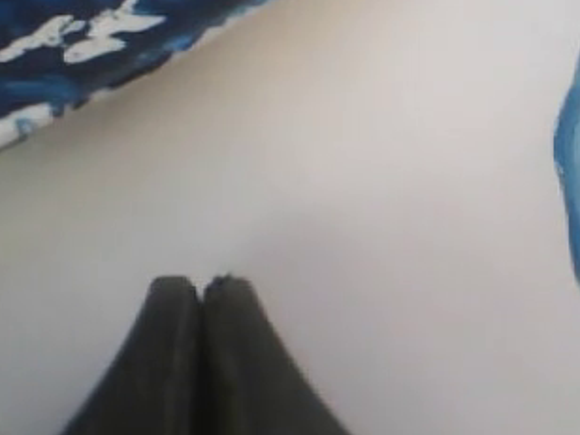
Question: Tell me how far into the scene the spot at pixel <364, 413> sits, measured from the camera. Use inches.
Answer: 5.6 in

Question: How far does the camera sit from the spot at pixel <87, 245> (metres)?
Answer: 0.130 m

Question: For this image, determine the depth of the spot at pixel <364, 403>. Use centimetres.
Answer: 14.3 cm

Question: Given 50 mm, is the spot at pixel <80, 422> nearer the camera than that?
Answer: Nope

